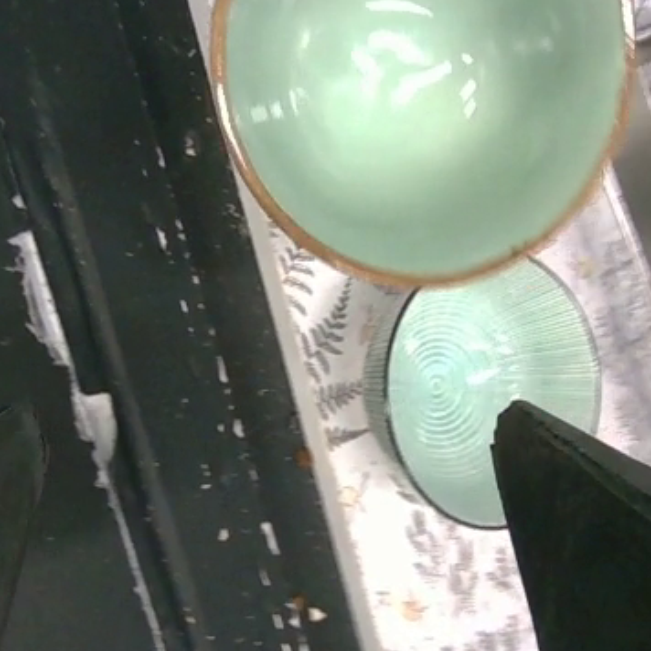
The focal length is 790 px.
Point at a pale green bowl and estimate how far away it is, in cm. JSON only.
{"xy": [421, 94], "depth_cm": 24.9}
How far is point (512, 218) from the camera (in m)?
0.23
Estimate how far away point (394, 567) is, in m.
0.36
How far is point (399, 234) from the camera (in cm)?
22.8
